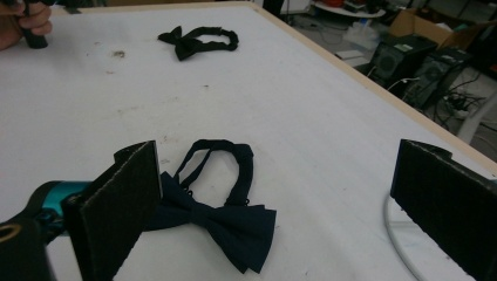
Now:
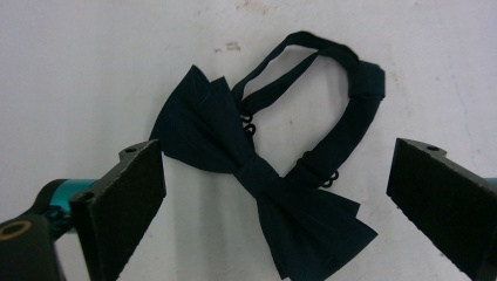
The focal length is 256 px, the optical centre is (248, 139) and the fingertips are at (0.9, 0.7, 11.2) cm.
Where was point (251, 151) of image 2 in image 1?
[193, 201]
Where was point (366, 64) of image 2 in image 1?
[238, 145]
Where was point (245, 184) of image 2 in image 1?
[196, 220]
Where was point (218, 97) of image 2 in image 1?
[167, 181]
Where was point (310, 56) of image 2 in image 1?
[208, 152]
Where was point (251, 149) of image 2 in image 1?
[193, 200]
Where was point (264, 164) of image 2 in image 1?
[204, 205]
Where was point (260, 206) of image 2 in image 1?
[211, 229]
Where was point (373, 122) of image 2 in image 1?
[254, 168]
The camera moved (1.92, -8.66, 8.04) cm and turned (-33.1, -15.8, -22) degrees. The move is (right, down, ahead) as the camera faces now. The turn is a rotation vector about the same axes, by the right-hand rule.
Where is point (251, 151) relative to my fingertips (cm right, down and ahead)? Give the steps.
Match in image 1: (193, 201)
Lens distortion: small
Corrected for the turn = (193, 201) rotated by (33.1, 15.8, 22) degrees = (274, 39)
Disparity in y = 39 - 151 = -112 px
Pixels from centre = 39 - 139 = -100 px
Depth = (focal length · move down - pixels from centre · move ahead) / disparity = (256 · (-8.66) - (-100) · 8.04) / (-112) = (-2216.96 - (-804)) / (-112) = -1412.96 / (-112) = 12.6 cm
Right of the camera = (x - centre x) · depth / focal length = (251 - 248) · 12.6 / 256 = 0.1 cm
Down from the camera = (y - centre y) · depth / focal length = (151 - 139) · 12.6 / 256 = 0.6 cm
From the fingertips = (right, down, depth) - fingertips = (0.1, 0.6, 12.6) - (0.9, 0.7, 11.2) = (-0.8, -0.1, 1.4) cm
Is that point where the fingertips would close? maybe
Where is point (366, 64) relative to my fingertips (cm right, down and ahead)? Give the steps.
Match in image 1: (238, 145)
Lens distortion: small
Corrected for the turn = (238, 145) rotated by (33.1, 15.8, 22) degrees = (346, -8)
Disparity in y = -8 - 64 = -72 px
Pixels from centre = -8 - 139 = -147 px
Depth = (focal length · move down - pixels from centre · move ahead) / disparity = (256 · (-8.66) - (-147) · 8.04) / (-72) = (-2216.96 - (-1181.88)) / (-72) = -1035.08 / (-72) = 14.4 cm
Right of the camera = (x - centre x) · depth / focal length = (366 - 248) · 14.4 / 256 = 6.6 cm
Down from the camera = (y - centre y) · depth / focal length = (64 - 139) · 14.4 / 256 = -4.2 cm
From the fingertips = (right, down, depth) - fingertips = (6.6, -4.2, 14.4) - (0.9, 0.7, 11.2) = (5.7, -4.9, 3.2) cm
Is that point where the fingertips would close? no
